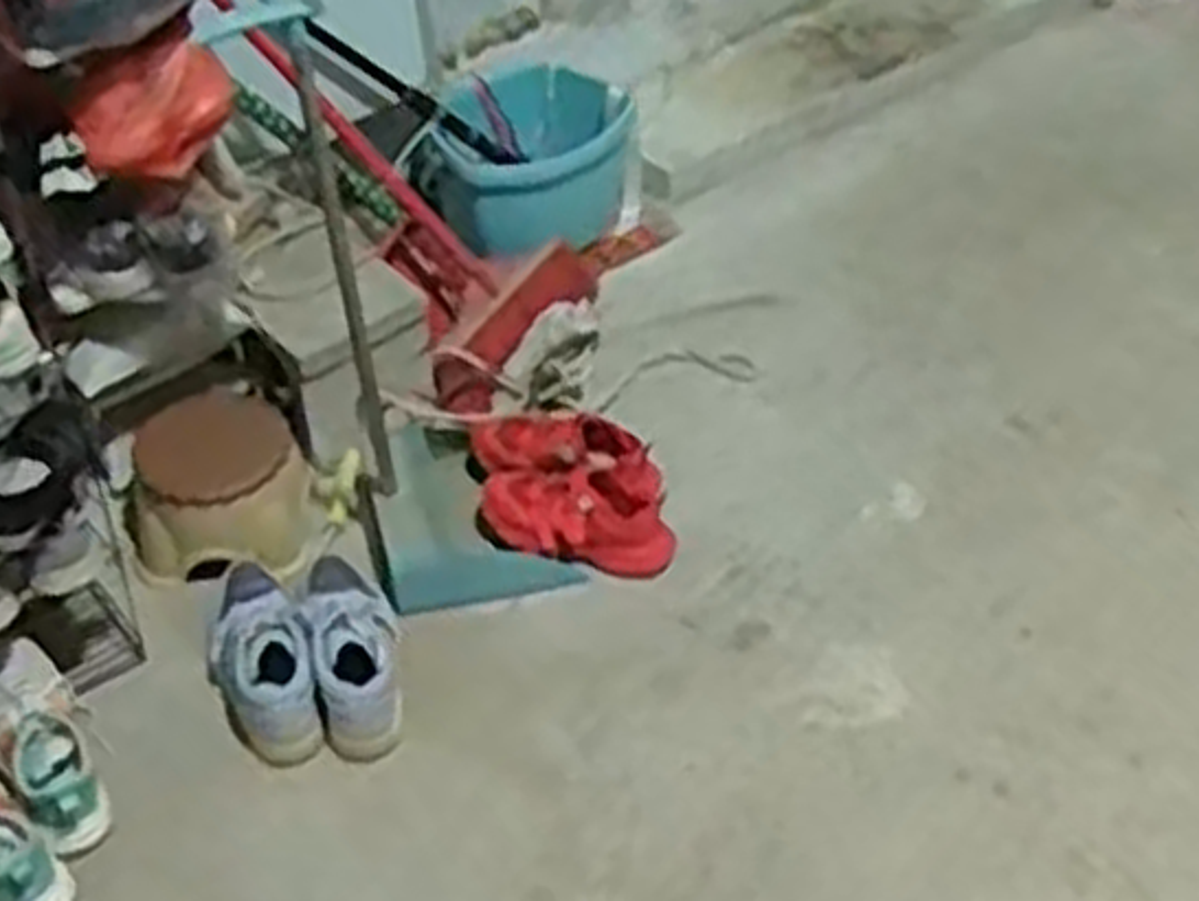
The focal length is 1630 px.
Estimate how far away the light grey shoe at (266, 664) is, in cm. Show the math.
Edge pixels: (242, 563), (278, 765)
Physical span across the view: about 22.7 cm
Span in pixels = sqrt((278 - 242)^2 + (765 - 563)^2) = 205 px
Depth = focal length * physical span / span in pixels = 1630 * 22.7 / 205 = 180.5 cm
